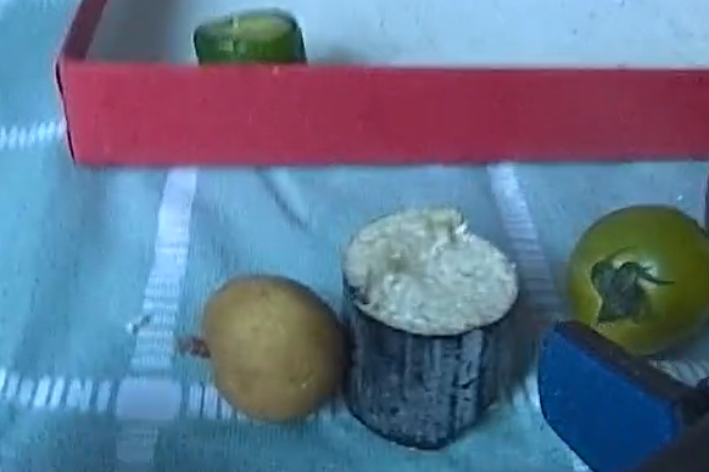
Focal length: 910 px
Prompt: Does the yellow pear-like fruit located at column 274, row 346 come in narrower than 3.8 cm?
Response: Yes

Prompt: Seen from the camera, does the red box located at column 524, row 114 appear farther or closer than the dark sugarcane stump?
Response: farther

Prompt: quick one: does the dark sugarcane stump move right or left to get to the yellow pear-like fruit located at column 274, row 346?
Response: left

